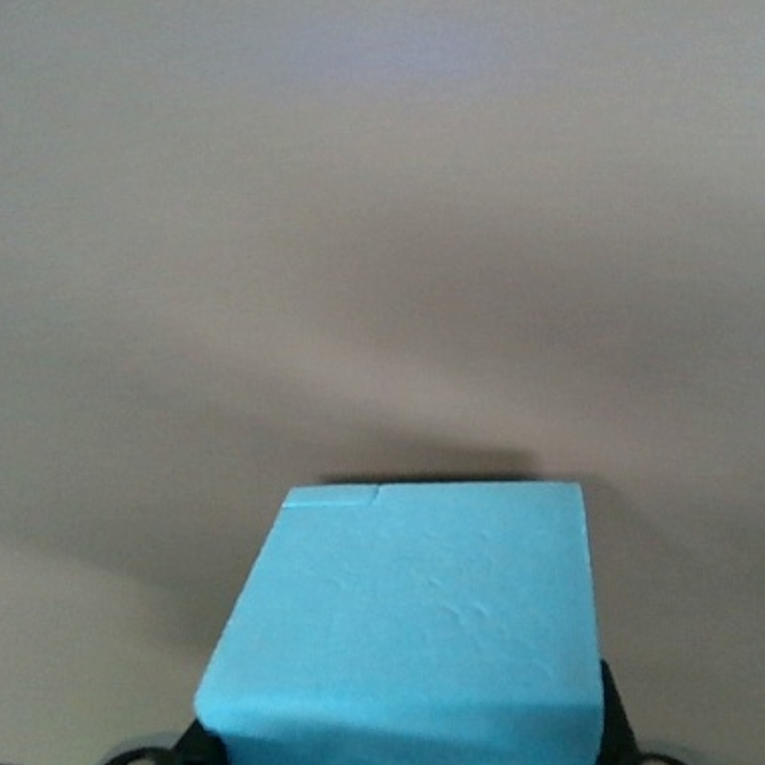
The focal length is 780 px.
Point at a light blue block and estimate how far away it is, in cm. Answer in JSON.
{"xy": [401, 687], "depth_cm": 12.0}
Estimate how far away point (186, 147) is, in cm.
14.7
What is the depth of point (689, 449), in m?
0.173
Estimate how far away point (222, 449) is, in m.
0.176
